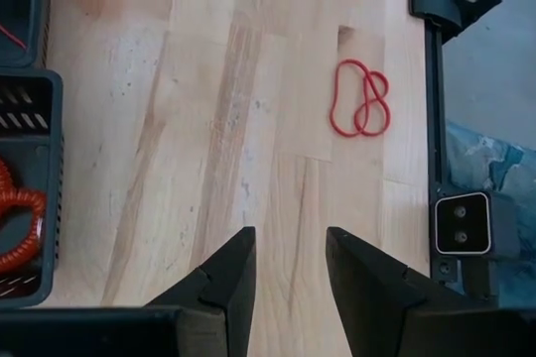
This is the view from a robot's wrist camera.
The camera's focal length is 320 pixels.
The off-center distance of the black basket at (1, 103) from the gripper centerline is 151 mm left.
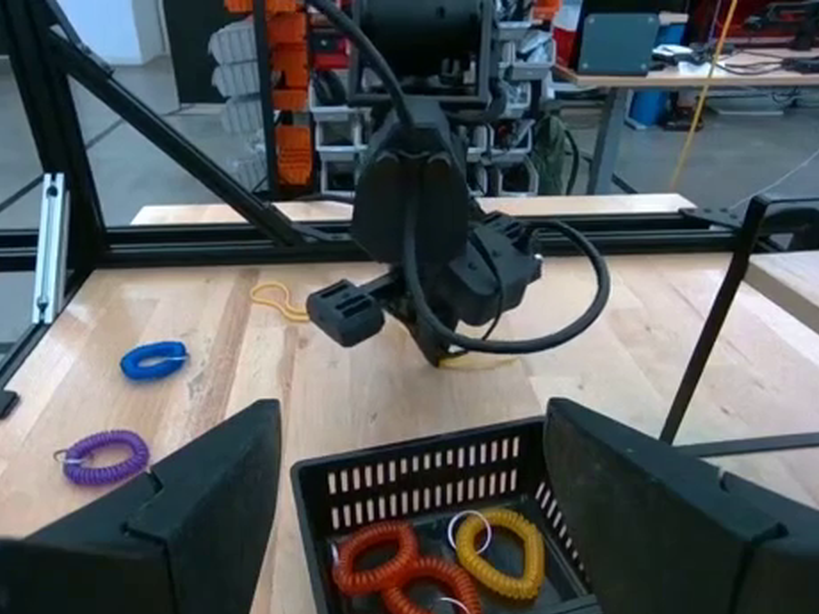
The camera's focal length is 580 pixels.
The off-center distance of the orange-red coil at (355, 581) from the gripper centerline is 11 mm left.
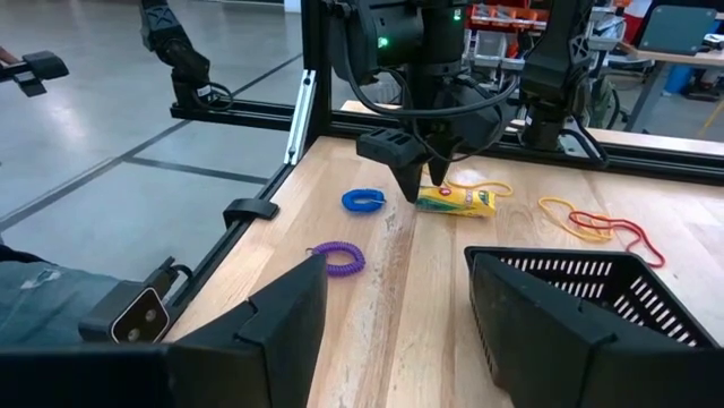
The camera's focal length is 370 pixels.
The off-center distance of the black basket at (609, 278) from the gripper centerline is 205 mm right.
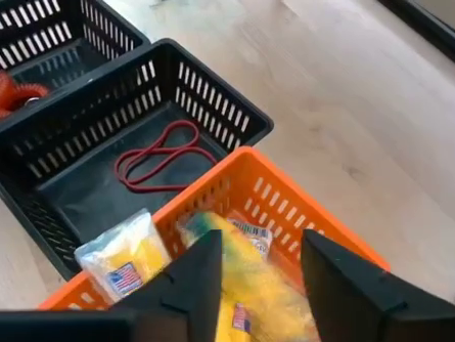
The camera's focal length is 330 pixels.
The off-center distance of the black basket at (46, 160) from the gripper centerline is 139 mm left.
